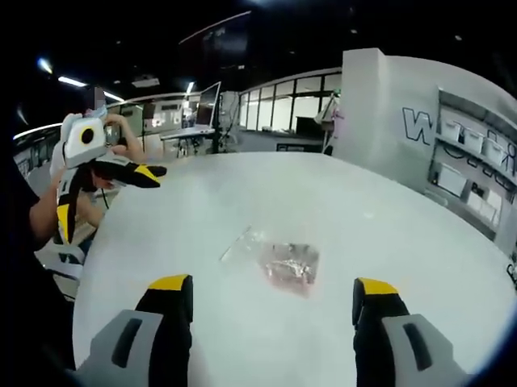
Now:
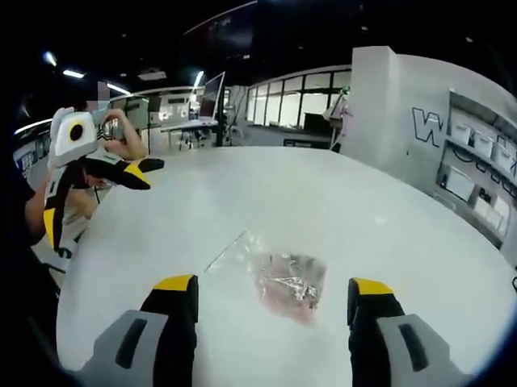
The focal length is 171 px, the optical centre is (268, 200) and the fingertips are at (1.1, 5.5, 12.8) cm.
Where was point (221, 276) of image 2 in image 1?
[232, 264]
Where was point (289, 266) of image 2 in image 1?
[288, 252]
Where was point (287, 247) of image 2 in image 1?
[287, 239]
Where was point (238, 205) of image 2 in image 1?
[240, 206]
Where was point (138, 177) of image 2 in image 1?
[148, 177]
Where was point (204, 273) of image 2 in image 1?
[218, 262]
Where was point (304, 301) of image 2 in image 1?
[302, 277]
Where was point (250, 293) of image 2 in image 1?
[257, 275]
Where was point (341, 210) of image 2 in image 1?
[332, 208]
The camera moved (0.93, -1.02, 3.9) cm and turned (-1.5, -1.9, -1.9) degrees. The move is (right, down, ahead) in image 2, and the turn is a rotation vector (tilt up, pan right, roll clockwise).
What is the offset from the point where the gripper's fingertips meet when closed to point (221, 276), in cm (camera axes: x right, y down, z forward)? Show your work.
In image 1: (232, 264)
Lens distortion: too large to triangulate
Estimated depth ≈ 16.9 cm
Right of the camera ≈ -5.2 cm
Down from the camera ≈ 8.4 cm
From the fingertips = (right, down, depth) − fingertips = (-5.2, 8.4, 16.9) − (1.1, 5.5, 12.8) = (-6.3, 2.9, 4.1) cm
Between the fingers? no
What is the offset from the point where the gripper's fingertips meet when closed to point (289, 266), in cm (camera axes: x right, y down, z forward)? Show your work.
In image 1: (288, 252)
Lens distortion: too large to triangulate
Estimated depth ≈ 19.3 cm
Right of the camera ≈ 2.4 cm
Down from the camera ≈ 8.0 cm
From the fingertips = (right, down, depth) − fingertips = (2.4, 8.0, 19.3) − (1.1, 5.5, 12.8) = (1.3, 2.5, 6.5) cm
Between the fingers? no
